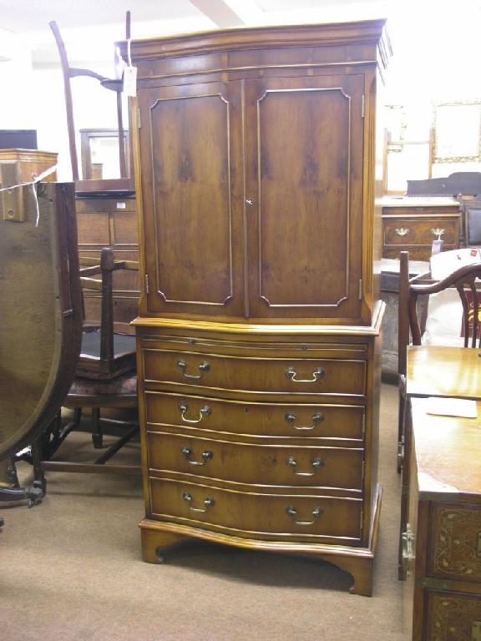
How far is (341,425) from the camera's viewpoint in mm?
2055

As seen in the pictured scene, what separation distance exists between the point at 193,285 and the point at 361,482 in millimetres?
854

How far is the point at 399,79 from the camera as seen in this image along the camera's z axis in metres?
8.66

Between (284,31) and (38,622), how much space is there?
1963mm

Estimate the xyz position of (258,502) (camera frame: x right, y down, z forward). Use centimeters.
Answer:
(6, 62, 214)

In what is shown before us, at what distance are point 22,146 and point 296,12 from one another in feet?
11.6

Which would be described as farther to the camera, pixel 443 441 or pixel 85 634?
pixel 85 634

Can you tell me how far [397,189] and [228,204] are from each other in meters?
7.67

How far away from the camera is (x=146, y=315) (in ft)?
7.17

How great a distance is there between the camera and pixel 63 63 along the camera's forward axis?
386 cm

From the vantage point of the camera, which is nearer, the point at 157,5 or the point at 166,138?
the point at 166,138

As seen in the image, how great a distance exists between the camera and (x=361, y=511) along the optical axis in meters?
2.09

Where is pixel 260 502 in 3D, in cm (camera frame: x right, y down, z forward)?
(7, 62, 214)

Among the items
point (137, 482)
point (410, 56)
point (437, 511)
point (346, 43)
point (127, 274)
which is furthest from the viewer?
point (410, 56)

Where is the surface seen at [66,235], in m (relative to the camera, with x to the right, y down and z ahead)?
(-0.57, -0.28, 2.05)

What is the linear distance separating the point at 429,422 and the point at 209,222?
0.93 m

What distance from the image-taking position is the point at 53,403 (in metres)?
2.16

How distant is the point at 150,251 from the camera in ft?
7.02

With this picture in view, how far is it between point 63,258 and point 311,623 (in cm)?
141

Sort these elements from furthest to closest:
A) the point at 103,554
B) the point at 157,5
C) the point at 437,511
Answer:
the point at 157,5 → the point at 103,554 → the point at 437,511

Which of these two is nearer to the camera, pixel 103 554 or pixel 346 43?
pixel 346 43

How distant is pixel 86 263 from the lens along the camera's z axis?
3.58 metres

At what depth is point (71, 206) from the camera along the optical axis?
206cm
